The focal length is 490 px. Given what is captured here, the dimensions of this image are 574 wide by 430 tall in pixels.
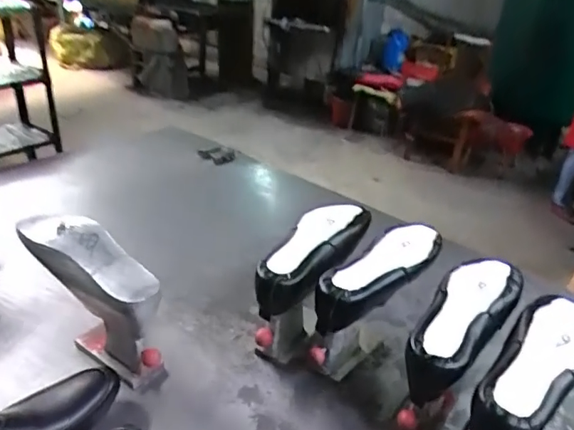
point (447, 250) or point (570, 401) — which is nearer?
point (570, 401)

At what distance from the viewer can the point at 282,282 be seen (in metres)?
0.705

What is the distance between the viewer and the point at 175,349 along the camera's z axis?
2.580 feet

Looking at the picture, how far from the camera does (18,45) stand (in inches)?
65.92

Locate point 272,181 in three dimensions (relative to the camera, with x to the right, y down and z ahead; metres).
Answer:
(-0.044, -0.101, 1.477)

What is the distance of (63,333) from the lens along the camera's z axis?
80.1 cm

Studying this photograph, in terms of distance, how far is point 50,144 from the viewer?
1663mm

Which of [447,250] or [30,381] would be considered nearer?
[30,381]

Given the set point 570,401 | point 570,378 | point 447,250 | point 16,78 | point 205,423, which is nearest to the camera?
point 570,378

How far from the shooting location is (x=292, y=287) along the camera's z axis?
70.8cm

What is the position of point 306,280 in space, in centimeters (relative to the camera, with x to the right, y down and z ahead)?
(2.8, 9.6, 71.9)

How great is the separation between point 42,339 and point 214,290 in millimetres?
297

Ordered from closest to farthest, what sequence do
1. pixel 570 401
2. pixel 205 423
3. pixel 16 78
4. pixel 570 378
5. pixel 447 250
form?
1. pixel 570 378
2. pixel 205 423
3. pixel 570 401
4. pixel 447 250
5. pixel 16 78

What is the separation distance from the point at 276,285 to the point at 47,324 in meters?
0.403

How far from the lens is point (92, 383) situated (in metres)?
0.667

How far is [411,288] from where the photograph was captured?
0.980m

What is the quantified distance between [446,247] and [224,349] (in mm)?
584

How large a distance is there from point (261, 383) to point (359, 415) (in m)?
0.151

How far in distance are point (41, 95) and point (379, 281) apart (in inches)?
56.68

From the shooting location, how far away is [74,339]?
30.85 inches

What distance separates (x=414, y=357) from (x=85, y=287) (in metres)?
0.446

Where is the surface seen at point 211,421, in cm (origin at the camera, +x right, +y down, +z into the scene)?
(-10.6, 28.9, 69.2)

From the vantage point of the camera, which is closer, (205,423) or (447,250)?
(205,423)
